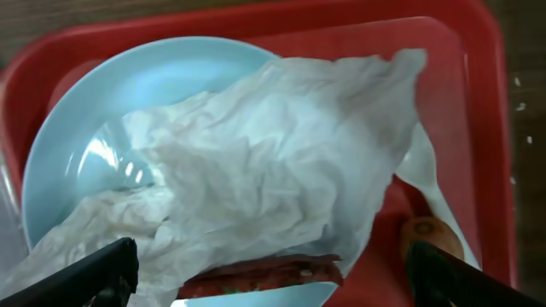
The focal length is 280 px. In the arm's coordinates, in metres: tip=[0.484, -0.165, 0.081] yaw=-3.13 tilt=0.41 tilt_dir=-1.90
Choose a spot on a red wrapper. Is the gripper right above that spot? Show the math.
Red wrapper: pixel (265, 273)
Spot straight below the gripper: (255, 206)
Offset right in the image: about 0.004 m
Offset up in the image: about -0.032 m
Image right, in the arm's axes = (cos(yaw), sin(yaw)) = (cos(-3.13), sin(-3.13)) = (-1.000, -0.012)
Image up, in the arm's axes = (-sin(yaw), cos(yaw)) = (0.012, -1.000)
Move = offset right * image right + offset up * image up = 0.004 * (-1.000, -0.012) + (-0.032) * (0.012, -1.000) = (-0.004, 0.032) m
Target = tip + move = (0.484, -0.165) + (-0.004, 0.032) = (0.480, -0.133) m
Length of the move = sqrt((-0.004)^2 + 0.032^2) = 0.032 m
Lined up (within 0.02 m)? 0.032 >= 0.02, so no
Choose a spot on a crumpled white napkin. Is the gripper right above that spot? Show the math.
Crumpled white napkin: pixel (273, 162)
Spot straight below the gripper: (255, 206)
Offset right in the image: about 0.009 m
Offset up in the image: about 0.025 m
Image right, in the arm's axes = (cos(yaw), sin(yaw)) = (cos(-3.13), sin(-3.13)) = (-1.000, -0.012)
Image up, in the arm's axes = (-sin(yaw), cos(yaw)) = (0.012, -1.000)
Move = offset right * image right + offset up * image up = 0.009 * (-1.000, -0.012) + 0.025 * (0.012, -1.000) = (-0.009, -0.025) m
Target = tip + move = (0.484, -0.165) + (-0.009, -0.025) = (0.475, -0.190) m
Length of the move = sqrt((-0.009)^2 + (-0.025)^2) = 0.027 m
Lined up (within 0.02 m)? 0.027 >= 0.02, so no
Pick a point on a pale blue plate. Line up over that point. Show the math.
Pale blue plate: pixel (103, 112)
Spot straight below the gripper: (255, 206)
Offset right in the image: about -0.084 m
Offset up in the image: about 0.052 m
Image right, in the arm's axes = (cos(yaw), sin(yaw)) = (cos(-3.13), sin(-3.13)) = (-1.000, -0.012)
Image up, in the arm's axes = (-sin(yaw), cos(yaw)) = (0.012, -1.000)
Move = offset right * image right + offset up * image up = -0.084 * (-1.000, -0.012) + 0.052 * (0.012, -1.000) = (0.085, -0.051) m
Target = tip + move = (0.484, -0.165) + (0.085, -0.051) = (0.569, -0.216) m
Length of the move = sqrt(0.085^2 + (-0.051)^2) = 0.099 m
Already lined up (within 0.02 m)? 0.099 >= 0.02, so no
